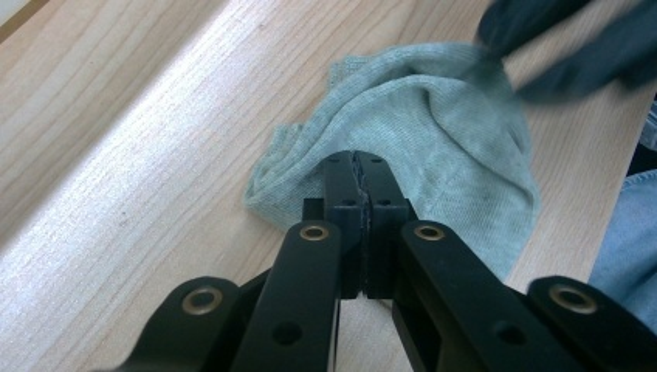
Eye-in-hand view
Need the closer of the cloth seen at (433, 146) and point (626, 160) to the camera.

the cloth seen at (433, 146)

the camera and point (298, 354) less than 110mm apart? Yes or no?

yes

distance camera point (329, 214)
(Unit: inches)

~3.0in

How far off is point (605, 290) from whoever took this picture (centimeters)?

~21.4cm

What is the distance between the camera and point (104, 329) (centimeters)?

~9.5cm

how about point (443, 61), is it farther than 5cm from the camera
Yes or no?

yes

